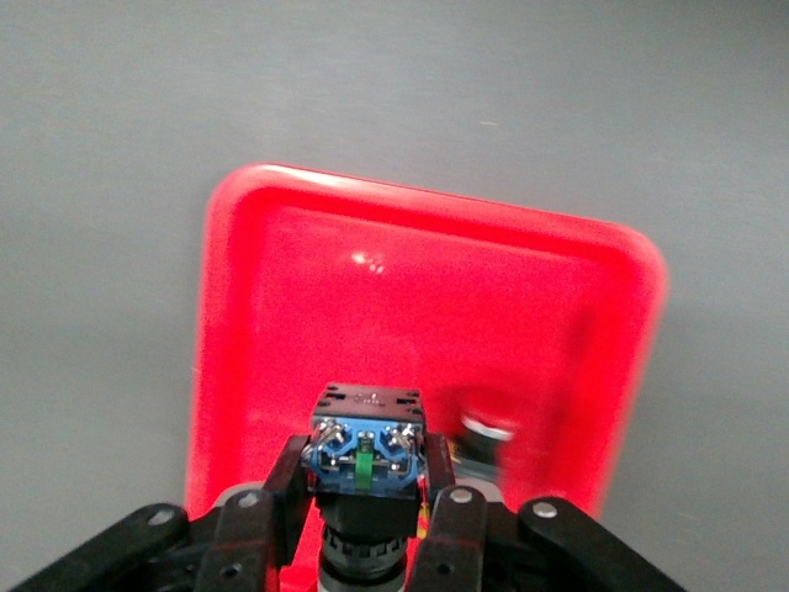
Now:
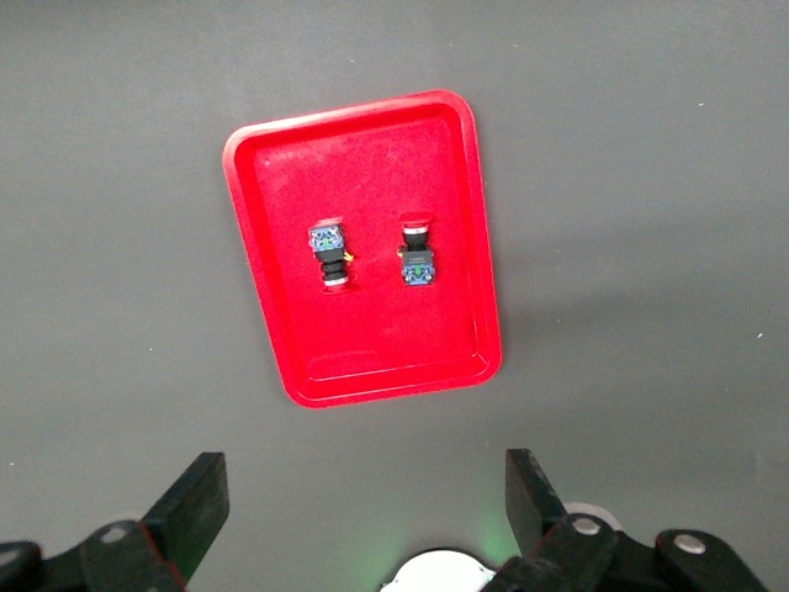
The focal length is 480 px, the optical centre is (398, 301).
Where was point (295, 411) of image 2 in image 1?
out of view
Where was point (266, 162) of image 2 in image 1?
[288, 228]
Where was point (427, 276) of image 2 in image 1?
hidden
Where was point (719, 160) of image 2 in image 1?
out of view
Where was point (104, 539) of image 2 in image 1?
on the gripper
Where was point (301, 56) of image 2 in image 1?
[408, 84]
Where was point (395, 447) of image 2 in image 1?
out of view
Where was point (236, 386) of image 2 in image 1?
hidden
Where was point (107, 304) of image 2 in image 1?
out of view
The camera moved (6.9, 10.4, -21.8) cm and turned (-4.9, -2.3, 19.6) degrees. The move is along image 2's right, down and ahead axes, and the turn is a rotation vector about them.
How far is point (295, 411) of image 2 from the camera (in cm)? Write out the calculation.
Same point in image 1: out of view, so can't triangulate
Depth by eye ≈ 61.9 cm
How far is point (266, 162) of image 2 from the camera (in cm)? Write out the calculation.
Same point in image 1: (288, 228)
Lens distortion: small
Without the rotation = (288, 228) rotated by (4.9, 2.3, -19.6) degrees = (281, 225)
Disparity in y = 225 - 162 = 63 px
Pixels from centre = 225 - 301 = -76 px
Depth = (focal length · move down - pixels from centre · move ahead) / disparity = (480 · 10.4 - (-76) · (-21.8)) / 63 = (4992 - 1656.8) / 63 = 3335.2 / 63 = 52.9 cm
